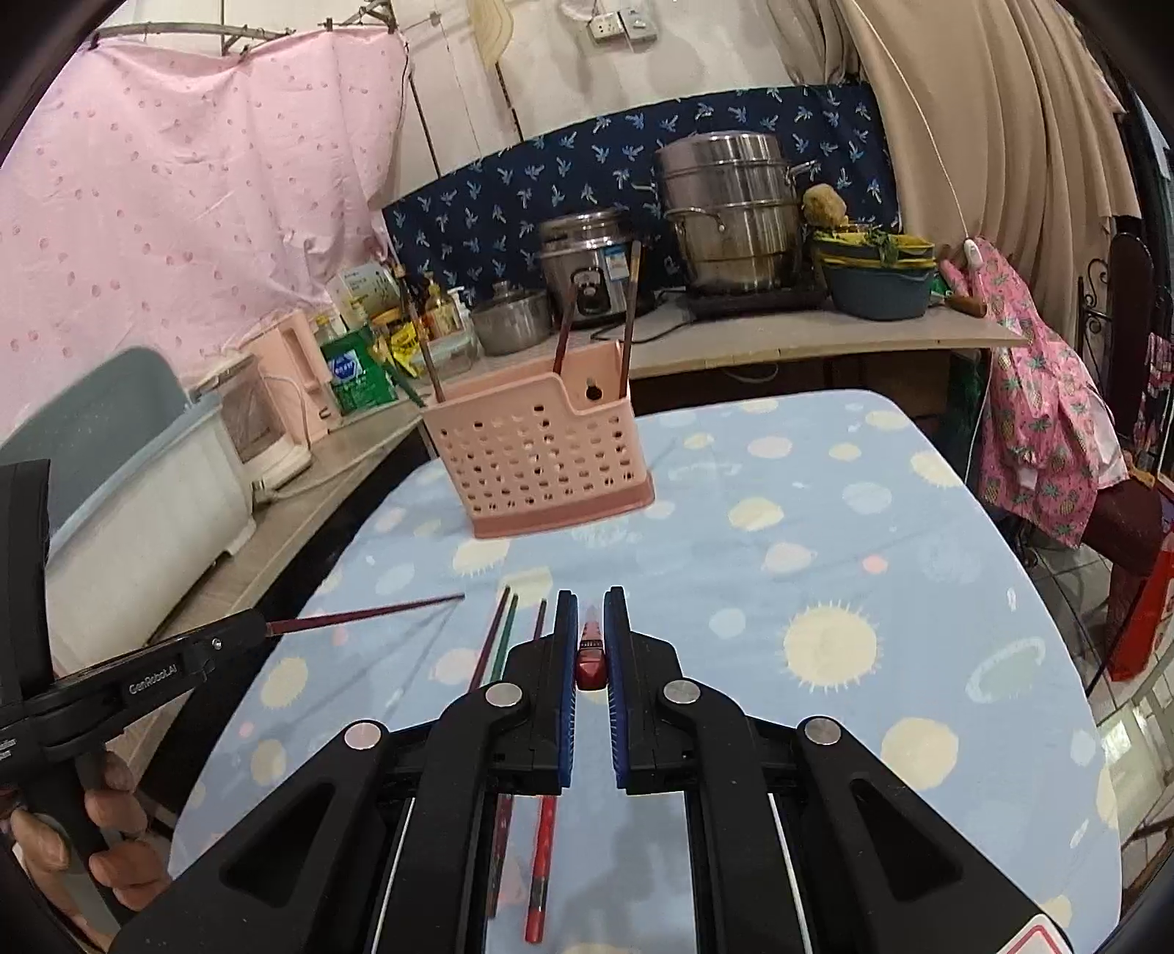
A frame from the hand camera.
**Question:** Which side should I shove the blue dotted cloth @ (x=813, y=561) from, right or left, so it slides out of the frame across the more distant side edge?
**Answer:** Right.

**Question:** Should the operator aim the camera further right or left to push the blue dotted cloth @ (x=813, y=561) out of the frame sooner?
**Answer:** Left.

